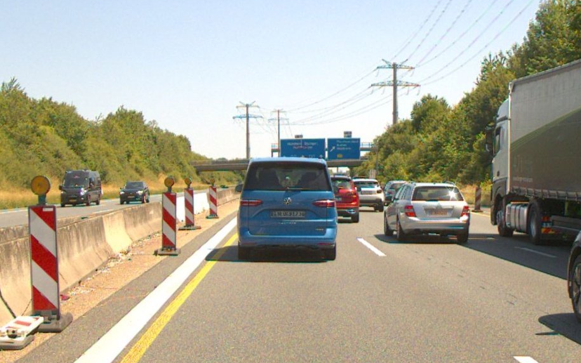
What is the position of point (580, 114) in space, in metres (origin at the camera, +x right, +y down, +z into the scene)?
(6.04, -1.33, 21.27)

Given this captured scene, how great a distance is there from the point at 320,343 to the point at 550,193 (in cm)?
1516

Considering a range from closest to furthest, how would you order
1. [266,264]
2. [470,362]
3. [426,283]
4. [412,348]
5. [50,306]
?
[470,362] < [412,348] < [50,306] < [426,283] < [266,264]

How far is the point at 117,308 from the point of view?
39.6ft

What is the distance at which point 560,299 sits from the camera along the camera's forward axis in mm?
12996

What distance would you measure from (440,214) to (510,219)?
349cm

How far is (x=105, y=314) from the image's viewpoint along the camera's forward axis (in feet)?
37.7

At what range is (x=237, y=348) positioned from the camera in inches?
366

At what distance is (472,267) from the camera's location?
1791 centimetres

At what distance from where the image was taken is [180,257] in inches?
784

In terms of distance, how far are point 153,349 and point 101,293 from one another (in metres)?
4.60

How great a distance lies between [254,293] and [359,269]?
4.16 m

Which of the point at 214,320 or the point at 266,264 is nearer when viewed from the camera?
the point at 214,320

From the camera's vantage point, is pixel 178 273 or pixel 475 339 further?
pixel 178 273

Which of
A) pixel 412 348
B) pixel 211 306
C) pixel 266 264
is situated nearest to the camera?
pixel 412 348

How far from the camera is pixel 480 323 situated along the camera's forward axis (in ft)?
35.7

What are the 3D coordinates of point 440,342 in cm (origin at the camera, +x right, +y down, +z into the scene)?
(142, 145, 969)

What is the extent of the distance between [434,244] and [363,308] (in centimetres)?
1228

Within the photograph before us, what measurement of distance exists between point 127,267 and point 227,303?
5.64m

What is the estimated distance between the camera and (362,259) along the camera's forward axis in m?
19.5

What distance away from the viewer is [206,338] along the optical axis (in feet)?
32.1

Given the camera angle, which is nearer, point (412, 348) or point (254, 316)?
point (412, 348)

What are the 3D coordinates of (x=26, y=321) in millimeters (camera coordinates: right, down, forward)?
(-2564, 1299, 10020)
